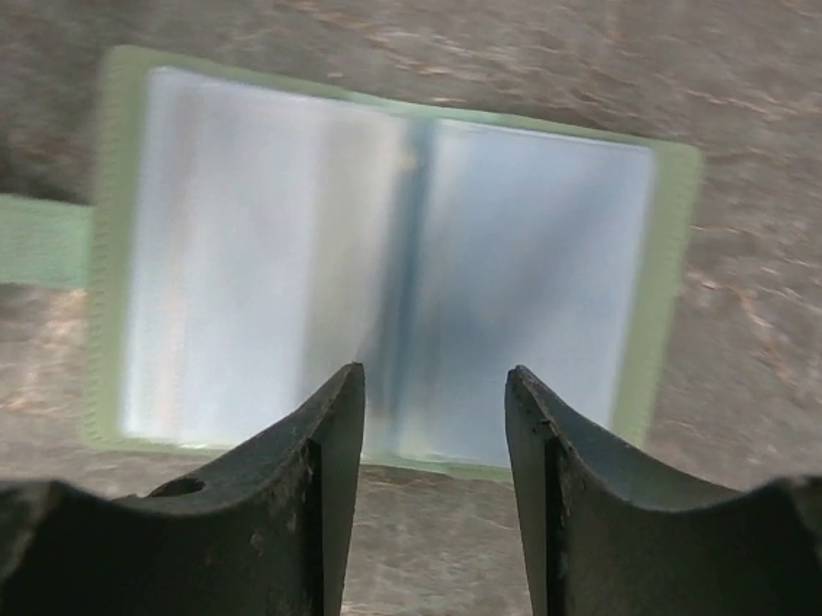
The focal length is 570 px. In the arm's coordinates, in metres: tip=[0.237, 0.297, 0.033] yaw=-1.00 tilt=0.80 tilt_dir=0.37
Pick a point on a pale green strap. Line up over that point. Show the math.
Pale green strap: at (32, 238)
Going straight down, the gripper lands at: (421, 366)
Offset right in the image ≈ -0.099 m
Offset up in the image ≈ 0.038 m
Image right, in the arm's axes = (cos(yaw), sin(yaw)) = (cos(-1.00), sin(-1.00)) = (0.540, -0.841)
Image up, in the arm's axes = (-sin(yaw), cos(yaw)) = (0.841, 0.540)
Move = offset right * image right + offset up * image up = -0.099 * (0.540, -0.841) + 0.038 * (0.841, 0.540) = (-0.022, 0.104) m
Target = tip + move = (0.237, 0.297) + (-0.022, 0.104) = (0.215, 0.401) m
Distance to move = sqrt((-0.022)^2 + 0.104^2) = 0.106 m
Lined up before the move (within 0.02 m)? 0.106 >= 0.02, so no
